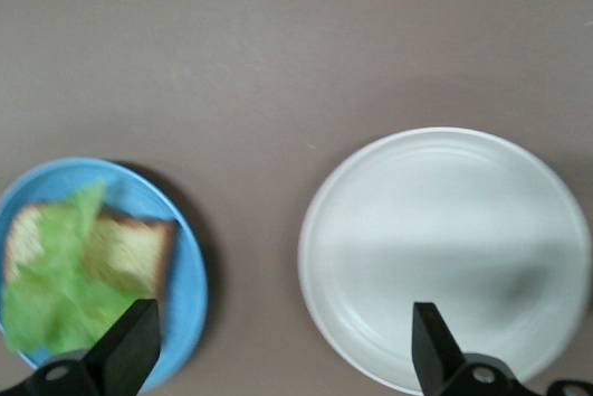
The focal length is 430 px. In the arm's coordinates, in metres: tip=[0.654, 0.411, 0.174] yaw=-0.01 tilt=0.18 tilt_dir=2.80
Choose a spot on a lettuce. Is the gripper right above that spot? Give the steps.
Lettuce: at (54, 309)
Where the gripper would land: (338, 223)
Gap right in the picture ≈ -0.217 m
Gap up in the picture ≈ -0.066 m
Picture right, in the arm's axes = (cos(yaw), sin(yaw)) = (cos(-0.01), sin(-0.01)) = (1.000, -0.010)
Picture up, in the arm's axes = (-sin(yaw), cos(yaw)) = (0.010, 1.000)
Move = gap right × picture right + gap up × picture up = -0.217 × (1.000, -0.010) + (-0.066) × (0.010, 1.000) = (-0.218, -0.064) m
Goal = tip + move = (0.654, 0.411) + (-0.218, -0.064) = (0.436, 0.347) m
Distance to move = √((-0.218)² + (-0.064)²) = 0.227 m
Lined up (within 0.02 m)? 0.227 ≥ 0.02, so no
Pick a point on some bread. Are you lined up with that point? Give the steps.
Bread: at (128, 250)
Where the gripper would land: (338, 223)
Gap right in the picture ≈ -0.165 m
Gap up in the picture ≈ -0.024 m
Picture right, in the arm's axes = (cos(yaw), sin(yaw)) = (cos(-0.01), sin(-0.01)) = (1.000, -0.010)
Picture up, in the arm's axes = (-sin(yaw), cos(yaw)) = (0.010, 1.000)
Move = gap right × picture right + gap up × picture up = -0.165 × (1.000, -0.010) + (-0.024) × (0.010, 1.000) = (-0.165, -0.022) m
Goal = tip + move = (0.654, 0.411) + (-0.165, -0.022) = (0.489, 0.389) m
Distance to move = √((-0.165)² + (-0.022)²) = 0.166 m
Lined up (within 0.02 m)? 0.166 ≥ 0.02, so no
